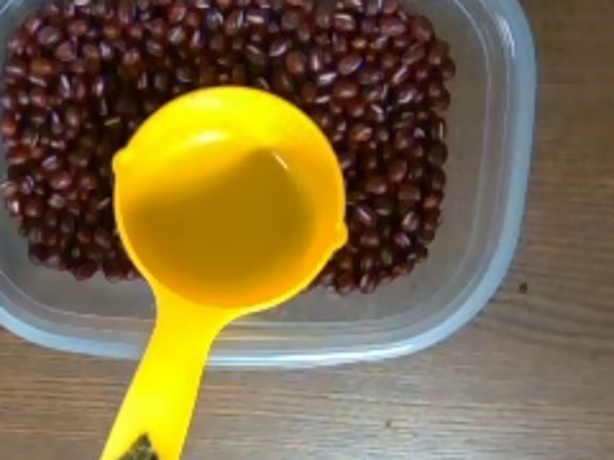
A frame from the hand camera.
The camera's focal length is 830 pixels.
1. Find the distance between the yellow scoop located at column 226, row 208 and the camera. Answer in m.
Approximately 0.242 metres.
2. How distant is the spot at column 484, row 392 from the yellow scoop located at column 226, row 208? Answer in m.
Approximately 0.145 metres.
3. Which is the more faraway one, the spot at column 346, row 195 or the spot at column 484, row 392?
The spot at column 484, row 392.
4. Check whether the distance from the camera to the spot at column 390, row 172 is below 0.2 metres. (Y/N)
N.
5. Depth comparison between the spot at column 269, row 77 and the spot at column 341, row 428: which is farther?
The spot at column 341, row 428.
